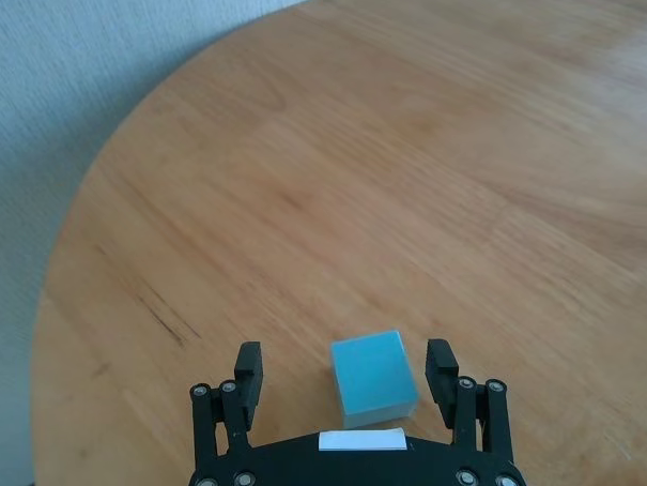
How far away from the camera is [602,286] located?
22.5cm

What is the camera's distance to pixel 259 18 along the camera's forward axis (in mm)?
385

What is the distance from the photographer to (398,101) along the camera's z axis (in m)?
0.314

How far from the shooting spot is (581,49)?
0.345 metres

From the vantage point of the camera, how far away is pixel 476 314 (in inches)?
8.55

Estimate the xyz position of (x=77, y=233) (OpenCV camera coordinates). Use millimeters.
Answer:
(-149, -5, 250)

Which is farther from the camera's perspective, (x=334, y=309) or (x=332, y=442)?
(x=334, y=309)

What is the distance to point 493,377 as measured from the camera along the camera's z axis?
0.653ft

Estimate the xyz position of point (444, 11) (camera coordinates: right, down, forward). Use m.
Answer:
(0.111, -0.212, 0.383)

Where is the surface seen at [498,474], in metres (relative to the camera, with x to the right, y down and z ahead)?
(0.042, 0.056, 0.101)

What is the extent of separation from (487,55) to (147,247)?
0.302 meters

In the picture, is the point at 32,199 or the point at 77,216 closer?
the point at 77,216

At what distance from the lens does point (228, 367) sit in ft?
0.668

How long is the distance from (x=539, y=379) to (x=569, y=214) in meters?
0.108

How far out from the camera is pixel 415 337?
21.1 cm

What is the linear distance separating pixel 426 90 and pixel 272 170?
13.9 cm

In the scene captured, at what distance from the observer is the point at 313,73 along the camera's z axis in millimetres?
336

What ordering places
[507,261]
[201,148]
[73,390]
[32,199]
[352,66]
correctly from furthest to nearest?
[32,199], [352,66], [201,148], [507,261], [73,390]

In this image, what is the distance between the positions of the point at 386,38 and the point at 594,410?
31.3 cm

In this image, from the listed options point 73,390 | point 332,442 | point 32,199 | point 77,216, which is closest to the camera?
point 332,442

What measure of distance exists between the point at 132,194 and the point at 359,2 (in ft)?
0.928

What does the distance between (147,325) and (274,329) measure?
2.62 inches

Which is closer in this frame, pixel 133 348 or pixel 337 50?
pixel 133 348
